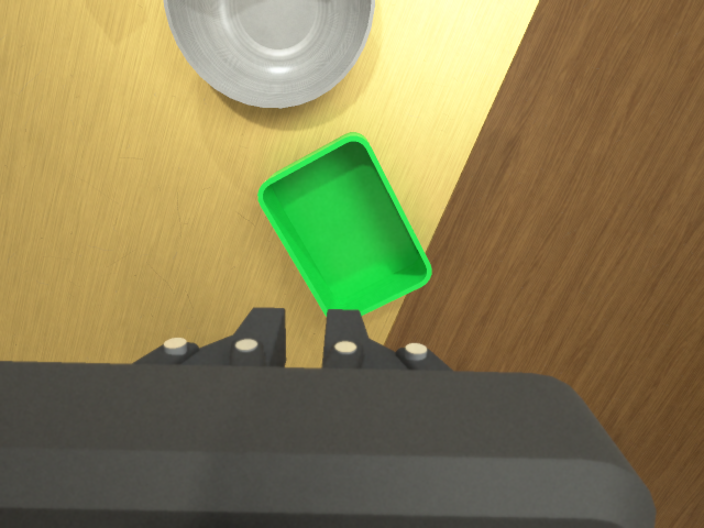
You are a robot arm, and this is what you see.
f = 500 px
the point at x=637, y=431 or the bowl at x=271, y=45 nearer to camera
the bowl at x=271, y=45
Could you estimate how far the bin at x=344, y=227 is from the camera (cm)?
47.6 cm
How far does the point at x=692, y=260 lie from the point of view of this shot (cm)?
131.1 cm
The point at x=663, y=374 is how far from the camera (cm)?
141.4 cm
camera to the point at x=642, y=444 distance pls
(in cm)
148.6 cm
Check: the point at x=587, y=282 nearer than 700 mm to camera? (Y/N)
N
